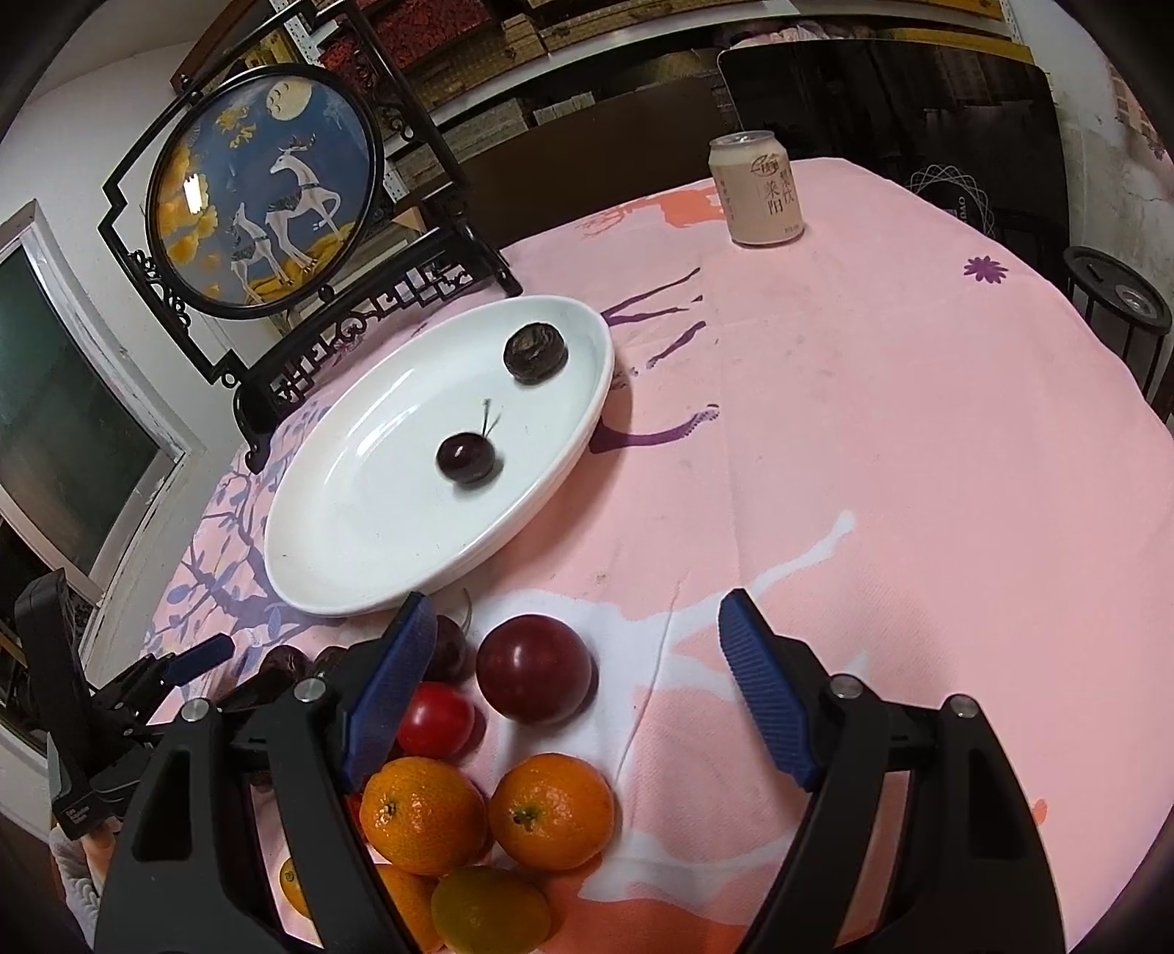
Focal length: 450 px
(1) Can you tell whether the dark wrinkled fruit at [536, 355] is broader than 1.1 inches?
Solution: yes
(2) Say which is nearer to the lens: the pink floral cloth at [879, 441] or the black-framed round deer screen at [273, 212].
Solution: The pink floral cloth is the nearer one.
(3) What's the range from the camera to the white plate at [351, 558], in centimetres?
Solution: About 23.9 centimetres from the camera.
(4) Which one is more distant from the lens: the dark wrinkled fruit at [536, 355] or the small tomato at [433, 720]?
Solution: Farther: the dark wrinkled fruit
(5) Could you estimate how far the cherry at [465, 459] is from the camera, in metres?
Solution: Close to 0.222 metres.
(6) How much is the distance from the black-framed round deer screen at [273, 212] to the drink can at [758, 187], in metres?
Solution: Close to 0.483 metres.
